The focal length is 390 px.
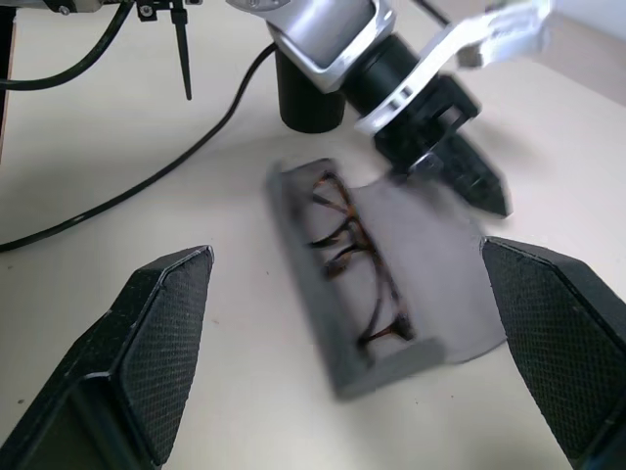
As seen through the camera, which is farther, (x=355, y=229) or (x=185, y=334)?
(x=355, y=229)

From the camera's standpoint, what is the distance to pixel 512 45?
25.0 cm

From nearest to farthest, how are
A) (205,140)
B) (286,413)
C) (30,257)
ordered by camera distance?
(286,413)
(30,257)
(205,140)

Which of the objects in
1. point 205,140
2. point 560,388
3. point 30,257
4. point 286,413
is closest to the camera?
point 560,388

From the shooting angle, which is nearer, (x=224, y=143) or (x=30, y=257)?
(x=30, y=257)

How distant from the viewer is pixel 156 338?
0.067 metres

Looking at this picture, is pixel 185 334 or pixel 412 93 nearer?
pixel 185 334

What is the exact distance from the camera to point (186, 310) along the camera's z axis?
8.2 centimetres

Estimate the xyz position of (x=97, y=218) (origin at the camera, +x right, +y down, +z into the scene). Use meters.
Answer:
(-0.151, -0.012, 0.275)

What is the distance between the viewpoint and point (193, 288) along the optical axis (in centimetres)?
8.8

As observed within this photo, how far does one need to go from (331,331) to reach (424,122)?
146 millimetres

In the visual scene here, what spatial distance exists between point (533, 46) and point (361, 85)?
0.120 meters

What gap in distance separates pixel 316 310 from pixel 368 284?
0.038m

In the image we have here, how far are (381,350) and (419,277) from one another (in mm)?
58

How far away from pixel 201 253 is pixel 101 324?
3.5 cm

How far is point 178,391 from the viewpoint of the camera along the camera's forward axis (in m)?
0.076

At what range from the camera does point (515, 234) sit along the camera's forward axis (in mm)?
270

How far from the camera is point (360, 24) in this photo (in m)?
0.222

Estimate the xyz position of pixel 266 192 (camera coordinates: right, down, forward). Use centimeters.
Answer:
(-3.1, -3.3, 29.7)

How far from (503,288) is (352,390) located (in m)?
0.127

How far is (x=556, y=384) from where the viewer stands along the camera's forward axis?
7.2 centimetres

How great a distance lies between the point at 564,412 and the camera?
69 millimetres

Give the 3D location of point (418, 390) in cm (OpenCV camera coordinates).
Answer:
(5.7, 7.9, 19.5)
